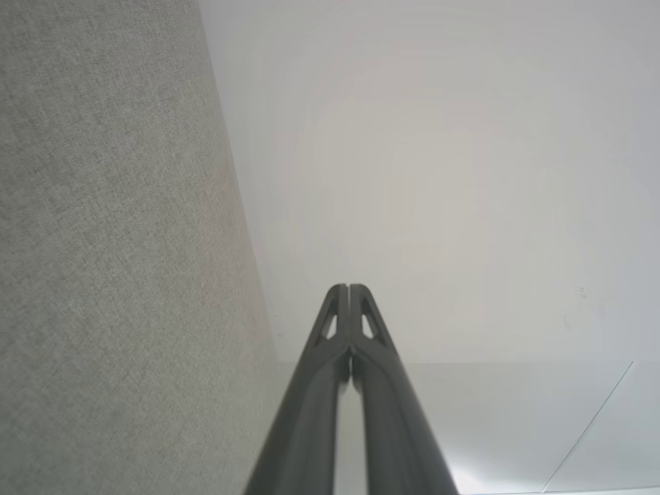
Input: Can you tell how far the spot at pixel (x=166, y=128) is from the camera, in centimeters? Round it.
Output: 24cm.
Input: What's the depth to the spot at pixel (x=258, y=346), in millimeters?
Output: 457mm.
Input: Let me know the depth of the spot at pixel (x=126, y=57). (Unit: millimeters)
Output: 199mm.
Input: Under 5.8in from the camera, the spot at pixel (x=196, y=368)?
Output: No.
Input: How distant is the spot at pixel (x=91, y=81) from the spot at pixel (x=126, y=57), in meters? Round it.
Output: 0.04m.
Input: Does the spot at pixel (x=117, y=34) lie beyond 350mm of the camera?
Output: No.
